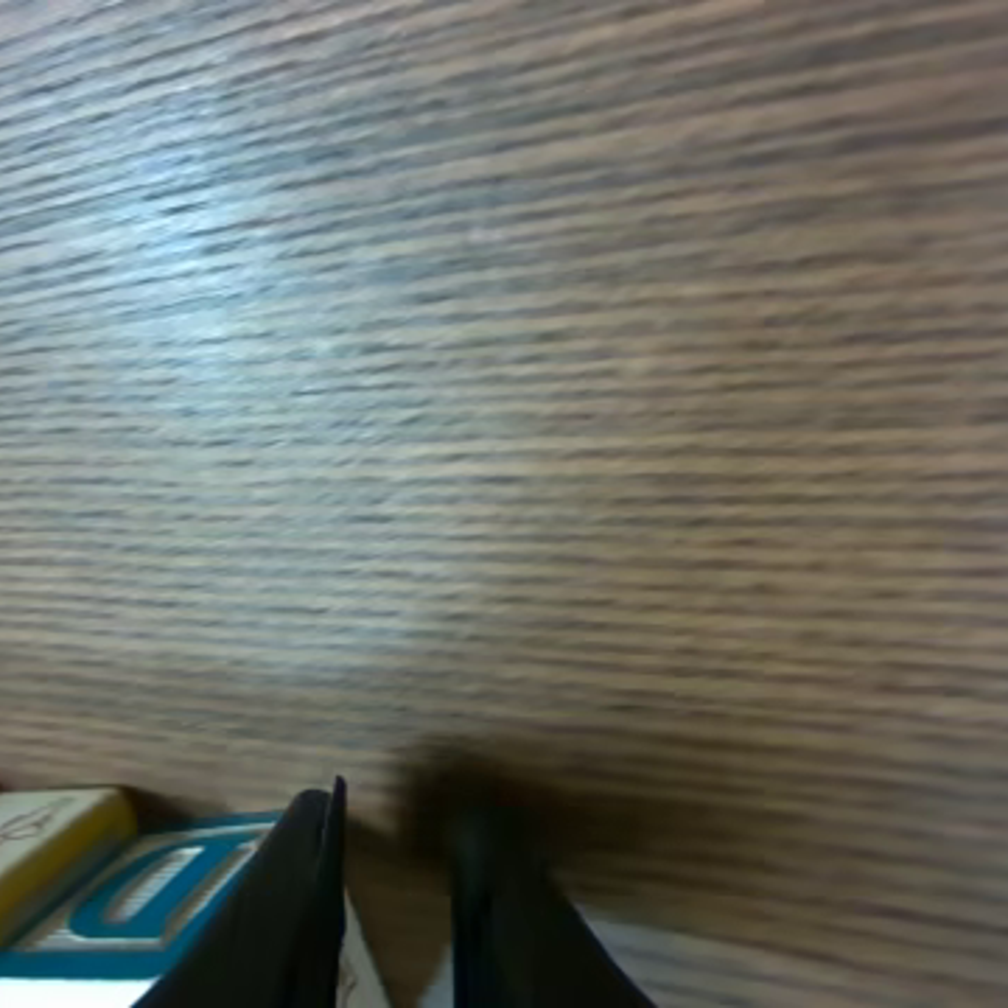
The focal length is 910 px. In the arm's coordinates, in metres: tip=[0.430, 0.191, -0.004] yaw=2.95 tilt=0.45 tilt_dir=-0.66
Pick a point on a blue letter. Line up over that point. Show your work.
Blue letter: pixel (149, 903)
Spot straight below the gripper: (421, 799)
Offset right in the picture ≈ -0.025 m
Offset up in the picture ≈ -0.011 m
Picture right, in the arm's axes = (cos(yaw), sin(yaw)) = (cos(2.95), sin(2.95)) = (-0.982, 0.190)
Picture up, in the arm's axes = (-sin(yaw), cos(yaw)) = (-0.190, -0.982)
Move = offset right × picture right + offset up × picture up = -0.025 × (-0.982, 0.190) + (-0.011) × (-0.190, -0.982) = (0.027, 0.006) m
Goal = tip + move = (0.430, 0.191) + (0.027, 0.006) = (0.457, 0.197) m
Distance to move = √(0.027² + 0.006²) = 0.028 m
Lined up before moving (within 0.02 m)? 0.028 ≥ 0.02, so no
